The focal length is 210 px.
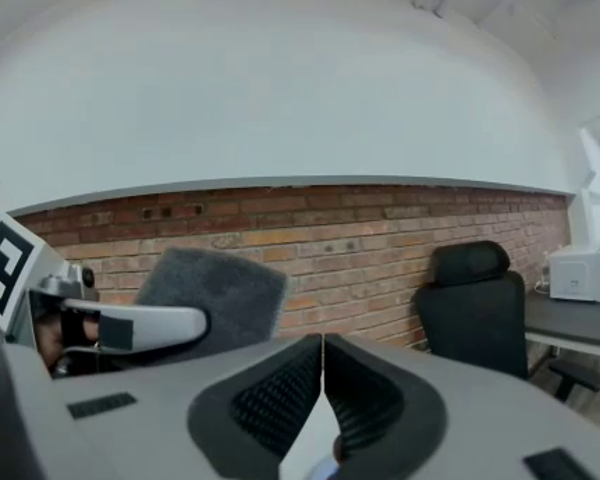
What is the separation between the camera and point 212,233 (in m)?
0.701

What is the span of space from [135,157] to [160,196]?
6.54 inches

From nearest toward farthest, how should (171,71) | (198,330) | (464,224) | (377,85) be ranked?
(198,330) < (171,71) < (377,85) < (464,224)

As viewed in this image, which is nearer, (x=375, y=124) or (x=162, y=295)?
(x=162, y=295)

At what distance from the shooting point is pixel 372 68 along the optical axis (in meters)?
0.702

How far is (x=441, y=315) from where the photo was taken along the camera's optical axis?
703mm

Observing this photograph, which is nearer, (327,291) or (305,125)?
(305,125)

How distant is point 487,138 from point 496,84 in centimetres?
67.3

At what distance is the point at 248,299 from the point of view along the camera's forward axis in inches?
6.80

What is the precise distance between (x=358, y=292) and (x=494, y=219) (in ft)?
3.127

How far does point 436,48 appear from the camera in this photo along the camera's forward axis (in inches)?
31.60

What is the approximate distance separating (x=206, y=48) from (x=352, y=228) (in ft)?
3.019

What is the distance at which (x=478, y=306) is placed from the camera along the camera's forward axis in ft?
2.199

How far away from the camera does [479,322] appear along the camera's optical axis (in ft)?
2.127

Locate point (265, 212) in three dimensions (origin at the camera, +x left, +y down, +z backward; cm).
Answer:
(12.3, -9.7, -73.1)

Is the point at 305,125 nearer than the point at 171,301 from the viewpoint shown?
No

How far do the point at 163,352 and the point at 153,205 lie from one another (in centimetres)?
72.1

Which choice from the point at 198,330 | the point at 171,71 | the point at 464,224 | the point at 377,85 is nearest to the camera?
the point at 198,330

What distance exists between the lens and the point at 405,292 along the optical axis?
0.783 m

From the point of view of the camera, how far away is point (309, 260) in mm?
741

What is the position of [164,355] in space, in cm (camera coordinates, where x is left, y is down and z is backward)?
(10.1, 8.6, -13.4)

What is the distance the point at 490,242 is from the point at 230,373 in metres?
1.092

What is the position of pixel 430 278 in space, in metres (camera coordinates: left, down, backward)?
(-0.556, 0.173, -0.795)
